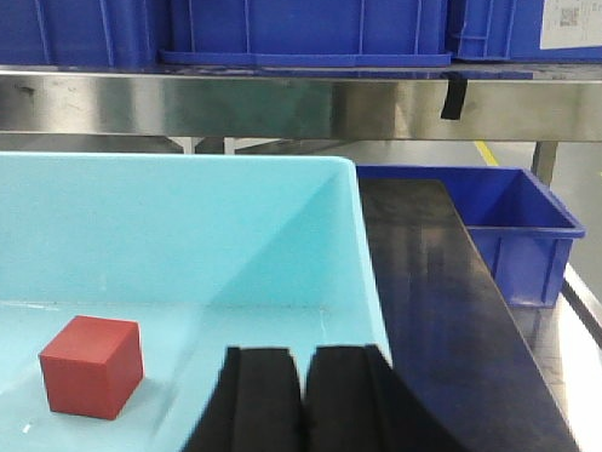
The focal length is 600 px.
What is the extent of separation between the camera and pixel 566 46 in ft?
2.43

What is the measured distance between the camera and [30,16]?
611 mm

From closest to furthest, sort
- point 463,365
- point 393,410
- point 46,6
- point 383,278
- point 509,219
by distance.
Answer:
point 393,410 < point 463,365 < point 383,278 < point 46,6 < point 509,219

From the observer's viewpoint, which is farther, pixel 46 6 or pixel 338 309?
pixel 46 6

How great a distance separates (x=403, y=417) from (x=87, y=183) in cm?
30.7

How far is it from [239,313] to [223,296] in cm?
1.6

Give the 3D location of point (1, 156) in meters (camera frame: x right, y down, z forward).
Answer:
(-0.175, -0.040, 0.352)

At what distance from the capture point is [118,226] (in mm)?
364

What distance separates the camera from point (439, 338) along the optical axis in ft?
1.19

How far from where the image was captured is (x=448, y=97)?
55.8cm

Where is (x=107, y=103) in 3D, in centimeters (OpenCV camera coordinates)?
(-18.4, -11.6, 57.0)

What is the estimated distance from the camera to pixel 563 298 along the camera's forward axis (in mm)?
1195

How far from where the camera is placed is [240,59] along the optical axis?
0.72 meters

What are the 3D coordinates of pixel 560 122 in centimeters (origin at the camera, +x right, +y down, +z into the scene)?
(24.3, -9.7, 56.6)

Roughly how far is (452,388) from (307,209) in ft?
0.43

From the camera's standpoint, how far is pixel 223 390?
9.8 centimetres

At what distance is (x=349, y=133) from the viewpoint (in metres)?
0.57

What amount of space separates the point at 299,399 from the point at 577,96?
21.53 inches

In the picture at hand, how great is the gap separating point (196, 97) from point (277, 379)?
0.50m

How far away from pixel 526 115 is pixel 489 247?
56.2 centimetres

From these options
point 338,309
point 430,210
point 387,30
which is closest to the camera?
point 338,309

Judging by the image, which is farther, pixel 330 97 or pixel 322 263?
pixel 330 97

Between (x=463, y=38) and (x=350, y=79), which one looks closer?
(x=350, y=79)
